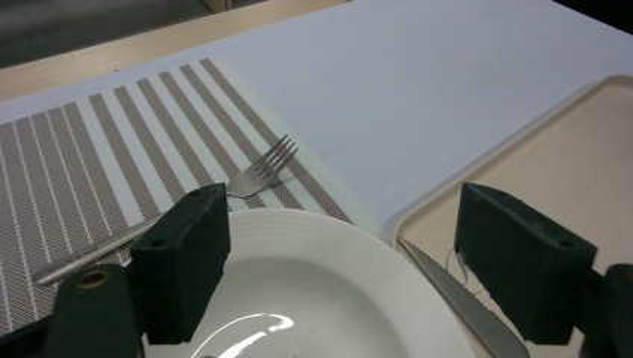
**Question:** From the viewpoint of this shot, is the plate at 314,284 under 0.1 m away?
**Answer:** no

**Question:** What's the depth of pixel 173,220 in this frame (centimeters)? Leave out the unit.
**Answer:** 7.1

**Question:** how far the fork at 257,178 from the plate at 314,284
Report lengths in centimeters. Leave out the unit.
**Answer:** 10.3

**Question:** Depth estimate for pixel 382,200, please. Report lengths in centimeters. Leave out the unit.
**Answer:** 25.7

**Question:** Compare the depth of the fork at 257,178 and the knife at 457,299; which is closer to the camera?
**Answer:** knife

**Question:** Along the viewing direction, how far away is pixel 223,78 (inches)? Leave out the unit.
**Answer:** 13.3

